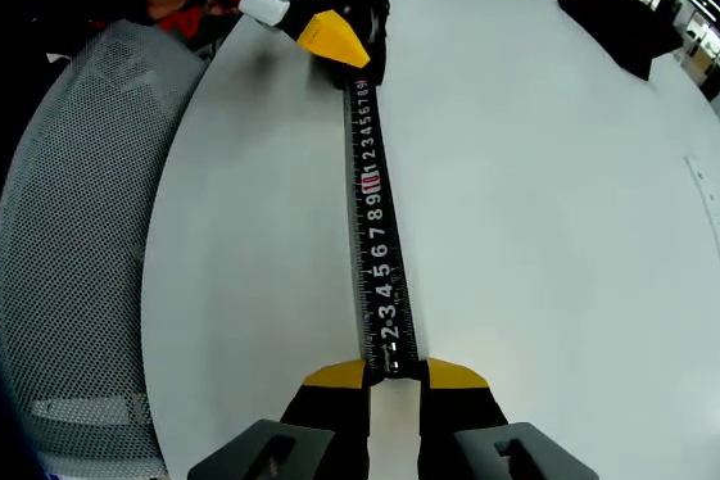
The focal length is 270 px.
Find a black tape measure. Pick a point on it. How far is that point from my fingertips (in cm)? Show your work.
Where the fingertips would meet: pixel (403, 348), depth ≈ 12.5 cm
Black tape measure: pixel (390, 353), depth ≈ 10.9 cm
Ahead = object depth - fingertip depth = 10.9 - 12.5 = -1.6 cm
Right of the fingertips ≈ -0.6 cm
Down from the fingertips ≈ -0.5 cm
Total distance = √(ahead² + right² + down²) = √((-1.6)² + (-0.6)² + (-0.5)²) = 1.8 cm
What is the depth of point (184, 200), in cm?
16.7
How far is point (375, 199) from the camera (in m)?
0.140
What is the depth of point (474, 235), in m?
0.153
